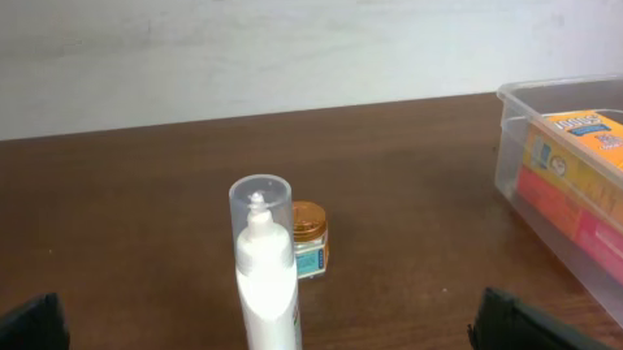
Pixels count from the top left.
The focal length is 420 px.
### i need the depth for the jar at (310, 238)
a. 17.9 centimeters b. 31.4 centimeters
b

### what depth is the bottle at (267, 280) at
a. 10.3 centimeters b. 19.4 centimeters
b

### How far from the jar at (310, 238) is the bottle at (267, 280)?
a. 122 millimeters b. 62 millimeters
a

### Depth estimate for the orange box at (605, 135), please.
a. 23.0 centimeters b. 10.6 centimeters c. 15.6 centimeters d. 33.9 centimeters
d

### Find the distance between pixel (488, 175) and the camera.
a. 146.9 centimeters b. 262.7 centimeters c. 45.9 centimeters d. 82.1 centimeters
c

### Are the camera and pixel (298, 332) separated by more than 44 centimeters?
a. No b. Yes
a

